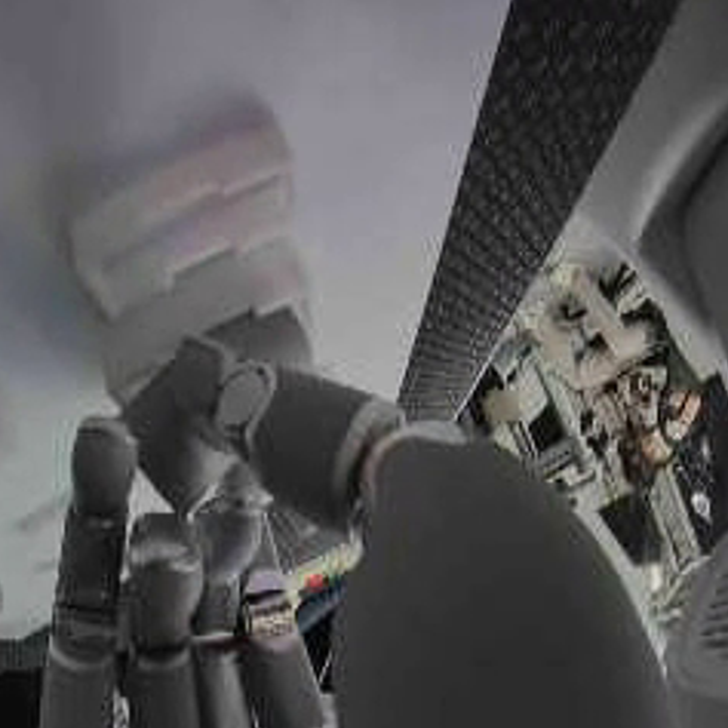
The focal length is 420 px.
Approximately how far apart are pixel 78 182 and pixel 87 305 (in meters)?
0.035

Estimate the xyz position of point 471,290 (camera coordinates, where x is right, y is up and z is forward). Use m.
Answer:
(0.059, 0.034, 0.231)

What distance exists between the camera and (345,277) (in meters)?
0.160

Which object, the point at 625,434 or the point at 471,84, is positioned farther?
the point at 625,434

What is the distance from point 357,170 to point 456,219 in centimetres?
6.4

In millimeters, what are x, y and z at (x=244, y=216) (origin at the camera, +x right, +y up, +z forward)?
(-33, 35, 115)

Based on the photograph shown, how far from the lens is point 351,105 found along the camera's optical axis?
0.107m

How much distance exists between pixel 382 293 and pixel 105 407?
0.386 feet

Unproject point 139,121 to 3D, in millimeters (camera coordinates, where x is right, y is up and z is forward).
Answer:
(-47, 46, 80)

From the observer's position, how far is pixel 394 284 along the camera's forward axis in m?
0.181

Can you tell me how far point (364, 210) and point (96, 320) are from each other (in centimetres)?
8.8

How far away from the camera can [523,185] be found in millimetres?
177

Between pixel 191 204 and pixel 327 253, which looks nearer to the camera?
pixel 191 204

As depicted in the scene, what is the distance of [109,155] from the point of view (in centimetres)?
8.1

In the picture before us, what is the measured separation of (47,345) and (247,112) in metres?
0.078

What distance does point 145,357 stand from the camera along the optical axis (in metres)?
0.130

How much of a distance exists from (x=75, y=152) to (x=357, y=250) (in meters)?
0.097

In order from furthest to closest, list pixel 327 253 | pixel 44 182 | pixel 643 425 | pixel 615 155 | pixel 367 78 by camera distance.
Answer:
1. pixel 643 425
2. pixel 615 155
3. pixel 327 253
4. pixel 367 78
5. pixel 44 182

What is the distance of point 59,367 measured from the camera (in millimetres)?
111

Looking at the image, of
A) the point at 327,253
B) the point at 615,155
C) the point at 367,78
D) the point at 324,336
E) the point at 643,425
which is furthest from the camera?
the point at 643,425

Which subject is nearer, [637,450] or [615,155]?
[615,155]

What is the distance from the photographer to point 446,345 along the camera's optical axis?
0.272 meters

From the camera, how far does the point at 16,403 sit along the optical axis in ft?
0.357
